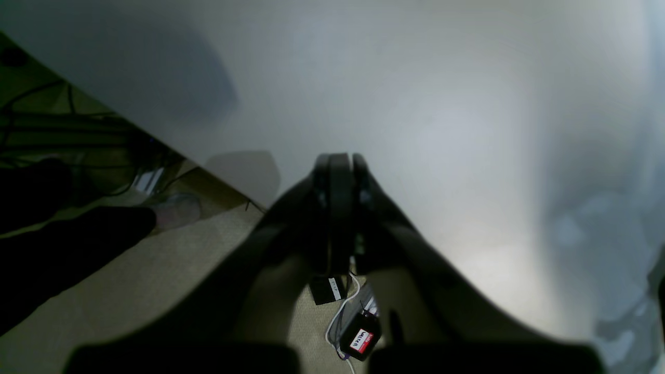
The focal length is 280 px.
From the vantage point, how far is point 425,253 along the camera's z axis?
0.069m

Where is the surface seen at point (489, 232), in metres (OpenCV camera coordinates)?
(0.103, 0.029, 0.192)

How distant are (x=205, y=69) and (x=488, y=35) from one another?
17.7 cm

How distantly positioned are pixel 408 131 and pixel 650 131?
0.172m

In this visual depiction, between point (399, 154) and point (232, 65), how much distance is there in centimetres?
11.6

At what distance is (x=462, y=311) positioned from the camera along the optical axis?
55 millimetres

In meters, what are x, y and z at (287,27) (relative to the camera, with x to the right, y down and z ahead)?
(-0.031, -0.098, 0.170)

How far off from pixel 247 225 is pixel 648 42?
896 millimetres

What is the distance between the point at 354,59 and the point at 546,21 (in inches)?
4.98

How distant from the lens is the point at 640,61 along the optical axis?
0.185 metres

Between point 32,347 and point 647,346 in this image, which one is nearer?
point 647,346

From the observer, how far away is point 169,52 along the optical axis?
0.168 m

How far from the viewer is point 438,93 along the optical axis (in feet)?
0.589

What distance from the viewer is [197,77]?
0.170 m

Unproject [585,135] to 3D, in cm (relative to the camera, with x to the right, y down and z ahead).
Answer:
(16.8, -3.7, 18.9)

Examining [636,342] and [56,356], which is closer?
[636,342]

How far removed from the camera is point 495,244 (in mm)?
193

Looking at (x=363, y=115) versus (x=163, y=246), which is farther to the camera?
(x=163, y=246)

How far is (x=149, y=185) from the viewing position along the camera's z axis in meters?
0.867

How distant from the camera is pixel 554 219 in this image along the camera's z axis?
0.637ft
